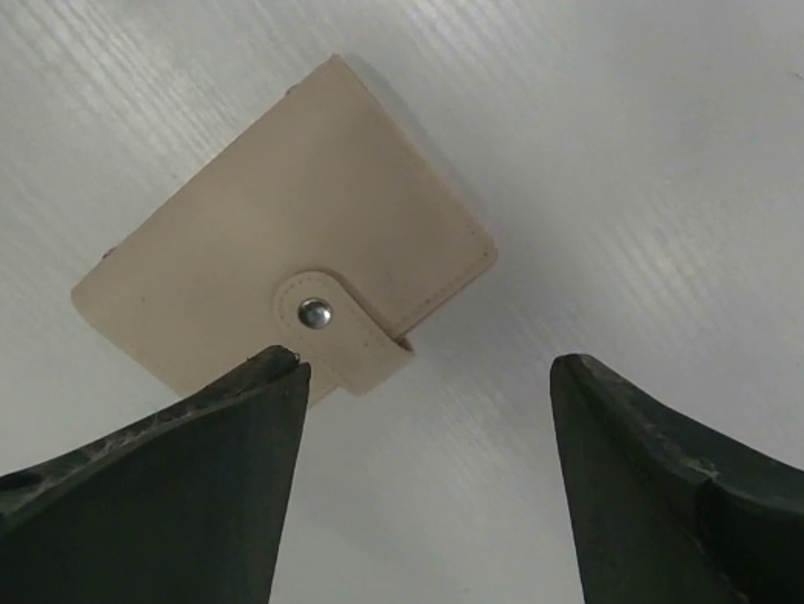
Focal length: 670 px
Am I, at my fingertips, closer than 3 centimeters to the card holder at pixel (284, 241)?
No.
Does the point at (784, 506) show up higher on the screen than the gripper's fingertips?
No.
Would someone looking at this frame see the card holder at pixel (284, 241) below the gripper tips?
No.
